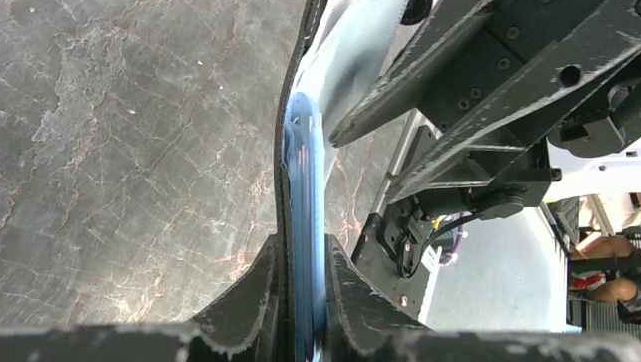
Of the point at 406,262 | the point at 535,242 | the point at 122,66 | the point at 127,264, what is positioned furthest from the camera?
the point at 535,242

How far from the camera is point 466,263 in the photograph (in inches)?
22.79

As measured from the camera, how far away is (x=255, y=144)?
0.344m

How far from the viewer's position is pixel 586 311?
352.6cm

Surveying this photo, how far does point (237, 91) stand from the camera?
34.3 cm

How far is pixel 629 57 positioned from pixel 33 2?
0.294 m

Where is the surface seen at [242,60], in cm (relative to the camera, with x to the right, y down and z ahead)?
(-6.5, -9.9, 35.4)

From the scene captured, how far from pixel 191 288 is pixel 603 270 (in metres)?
3.759

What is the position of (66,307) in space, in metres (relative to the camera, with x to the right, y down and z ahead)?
(-0.134, 0.067, 0.220)

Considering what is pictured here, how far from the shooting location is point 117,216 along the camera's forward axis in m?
0.251

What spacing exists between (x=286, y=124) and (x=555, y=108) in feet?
0.431

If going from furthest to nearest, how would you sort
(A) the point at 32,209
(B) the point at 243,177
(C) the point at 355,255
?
(C) the point at 355,255
(B) the point at 243,177
(A) the point at 32,209

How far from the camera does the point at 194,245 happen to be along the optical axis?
0.285m

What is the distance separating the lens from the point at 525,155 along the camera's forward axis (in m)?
0.406

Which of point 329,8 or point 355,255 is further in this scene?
point 355,255

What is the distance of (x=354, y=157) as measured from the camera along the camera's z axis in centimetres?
44.4

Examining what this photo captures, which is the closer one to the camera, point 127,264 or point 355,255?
point 127,264

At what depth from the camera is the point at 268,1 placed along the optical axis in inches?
15.54

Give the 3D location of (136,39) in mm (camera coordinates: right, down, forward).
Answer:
(-123, -95, 285)

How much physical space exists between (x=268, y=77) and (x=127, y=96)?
132mm

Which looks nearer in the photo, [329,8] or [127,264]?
[329,8]

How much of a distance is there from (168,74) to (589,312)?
4108 millimetres
